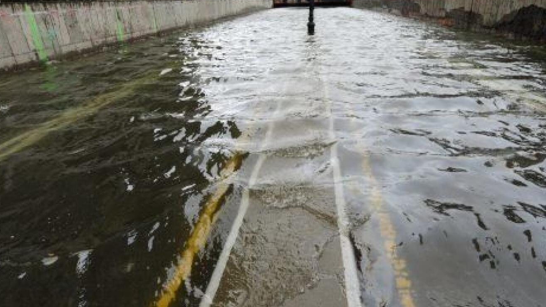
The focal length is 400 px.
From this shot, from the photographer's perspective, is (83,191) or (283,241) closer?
(283,241)

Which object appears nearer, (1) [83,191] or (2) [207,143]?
(1) [83,191]

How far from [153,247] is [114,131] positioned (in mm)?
3538

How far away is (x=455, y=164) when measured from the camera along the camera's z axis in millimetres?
4822

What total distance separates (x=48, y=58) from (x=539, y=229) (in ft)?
47.1

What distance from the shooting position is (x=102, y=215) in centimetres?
412

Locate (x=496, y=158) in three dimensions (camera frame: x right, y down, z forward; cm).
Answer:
(289, 6, 489)

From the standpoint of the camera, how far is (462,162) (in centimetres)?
485

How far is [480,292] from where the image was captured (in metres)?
2.75

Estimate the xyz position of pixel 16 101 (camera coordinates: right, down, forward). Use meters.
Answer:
(-5.33, -1.08, 8.78)

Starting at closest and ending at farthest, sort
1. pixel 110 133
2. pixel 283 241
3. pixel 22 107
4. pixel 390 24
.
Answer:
pixel 283 241, pixel 110 133, pixel 22 107, pixel 390 24

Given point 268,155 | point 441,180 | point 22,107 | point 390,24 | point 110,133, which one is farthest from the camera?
point 390,24

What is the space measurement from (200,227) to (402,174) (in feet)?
8.01

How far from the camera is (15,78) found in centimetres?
1116

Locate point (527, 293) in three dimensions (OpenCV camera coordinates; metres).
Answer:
(1.85, 1.02, 2.70)

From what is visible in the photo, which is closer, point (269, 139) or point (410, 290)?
point (410, 290)

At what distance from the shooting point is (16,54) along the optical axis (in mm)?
12080

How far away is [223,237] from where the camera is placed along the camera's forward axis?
363 centimetres

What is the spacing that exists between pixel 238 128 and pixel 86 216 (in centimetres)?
286

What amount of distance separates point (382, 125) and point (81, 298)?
4.83 meters

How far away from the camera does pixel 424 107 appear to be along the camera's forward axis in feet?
23.3

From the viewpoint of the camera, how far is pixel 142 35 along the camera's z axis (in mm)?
20024

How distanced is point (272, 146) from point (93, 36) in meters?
13.1
